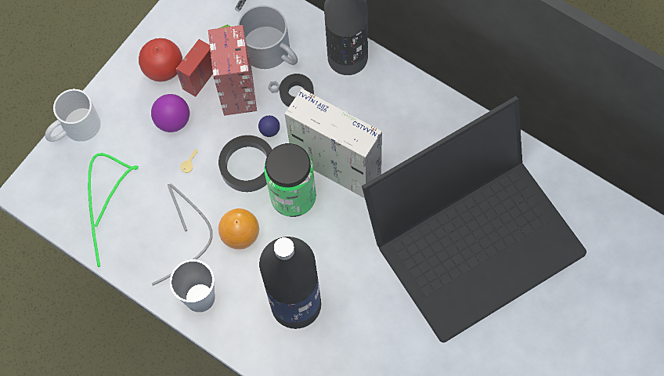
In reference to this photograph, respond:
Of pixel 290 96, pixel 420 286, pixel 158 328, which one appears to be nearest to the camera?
pixel 420 286

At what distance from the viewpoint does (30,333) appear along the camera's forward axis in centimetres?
303.4

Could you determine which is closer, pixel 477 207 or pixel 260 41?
pixel 477 207

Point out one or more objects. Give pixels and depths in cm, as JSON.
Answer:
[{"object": "box", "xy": [335, 141], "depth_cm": 198.3}, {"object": "jar", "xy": [290, 179], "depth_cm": 200.2}]

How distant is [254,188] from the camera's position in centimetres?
215.1

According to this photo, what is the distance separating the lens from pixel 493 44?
220.4cm

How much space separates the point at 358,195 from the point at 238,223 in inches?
9.06

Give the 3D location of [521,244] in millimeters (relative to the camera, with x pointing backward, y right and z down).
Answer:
(-2097, 333, 98)

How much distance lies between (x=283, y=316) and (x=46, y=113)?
1.492m

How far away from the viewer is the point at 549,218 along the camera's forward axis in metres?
2.112

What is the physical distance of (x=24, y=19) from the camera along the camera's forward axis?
11.050 feet

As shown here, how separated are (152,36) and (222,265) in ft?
1.589

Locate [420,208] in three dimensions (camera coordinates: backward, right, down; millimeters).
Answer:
(-2082, 153, 36)

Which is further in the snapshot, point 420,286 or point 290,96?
point 290,96

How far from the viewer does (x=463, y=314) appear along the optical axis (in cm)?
205.4

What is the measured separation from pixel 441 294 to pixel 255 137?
1.446 feet

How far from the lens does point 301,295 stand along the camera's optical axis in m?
1.894

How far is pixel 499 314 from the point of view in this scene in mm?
2065
